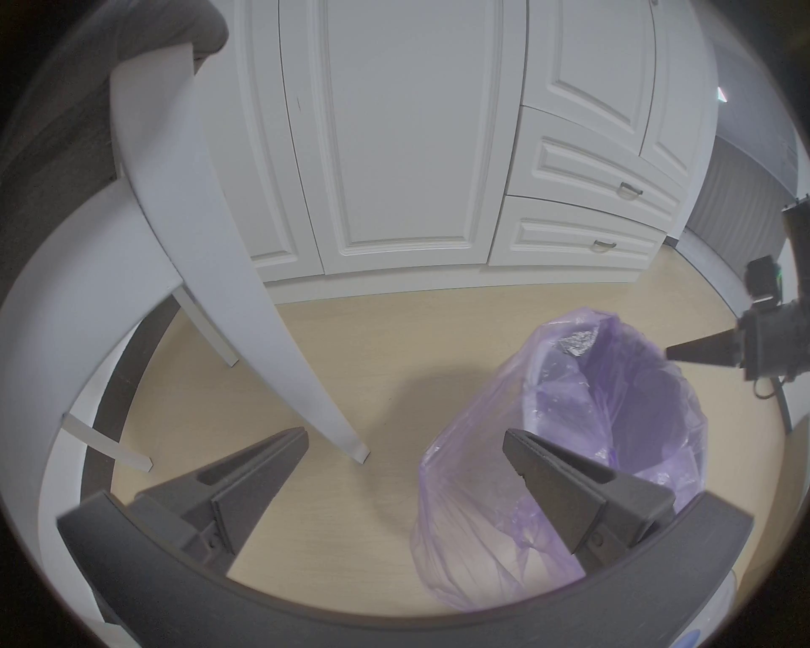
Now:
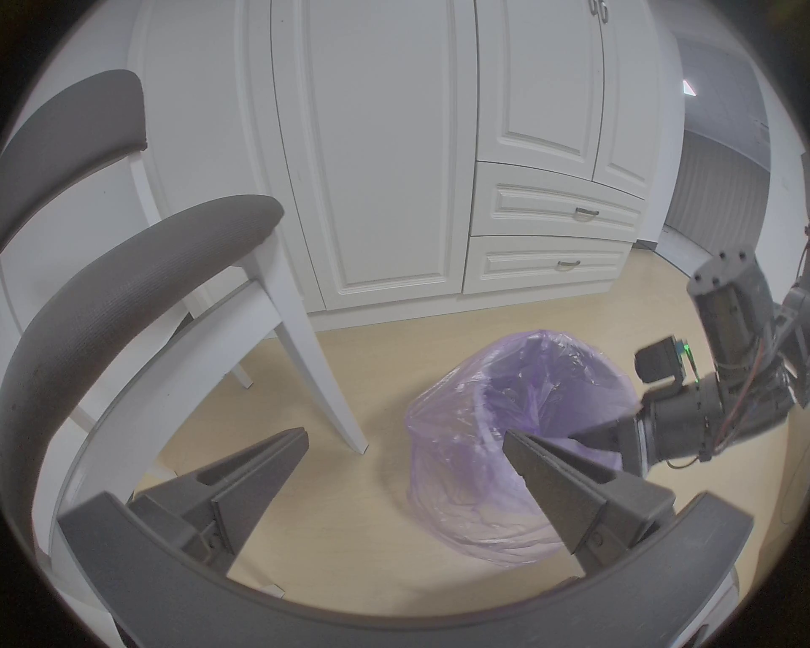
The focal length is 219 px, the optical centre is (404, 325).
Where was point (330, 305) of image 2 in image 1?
[330, 268]
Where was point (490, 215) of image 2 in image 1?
[531, 172]
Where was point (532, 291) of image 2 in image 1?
[562, 271]
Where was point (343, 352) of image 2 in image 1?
[343, 326]
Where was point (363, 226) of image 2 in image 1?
[376, 169]
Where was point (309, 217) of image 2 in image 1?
[307, 155]
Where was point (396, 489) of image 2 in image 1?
[401, 501]
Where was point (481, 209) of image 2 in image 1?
[522, 163]
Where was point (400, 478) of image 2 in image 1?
[407, 488]
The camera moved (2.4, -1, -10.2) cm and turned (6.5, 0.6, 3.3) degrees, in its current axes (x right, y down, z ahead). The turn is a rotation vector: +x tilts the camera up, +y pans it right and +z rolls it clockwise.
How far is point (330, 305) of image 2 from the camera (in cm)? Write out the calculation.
Same point in image 1: (330, 268)
Lens distortion: small
Corrected for the turn = (330, 268) rotated by (-6.5, -0.6, -3.3) degrees = (327, 298)
Parallax in y = 298 − 305 = -7 px, too small to triangulate
Estimated depth ≈ 59.4 cm
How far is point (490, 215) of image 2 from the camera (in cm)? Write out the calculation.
Same point in image 1: (531, 172)
Lens distortion: too large to triangulate
Estimated depth ≈ 49.3 cm
